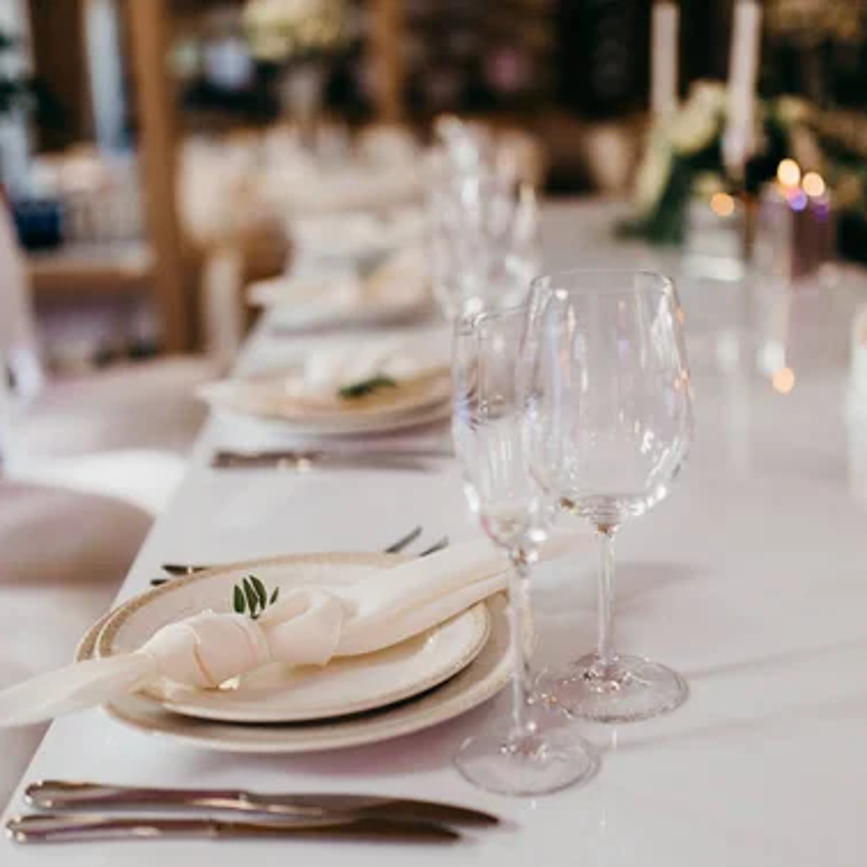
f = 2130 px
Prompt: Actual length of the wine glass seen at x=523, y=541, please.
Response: 24.4 centimeters

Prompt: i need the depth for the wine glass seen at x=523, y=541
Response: 106.2 centimeters

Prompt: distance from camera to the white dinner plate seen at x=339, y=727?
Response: 108.9 centimeters

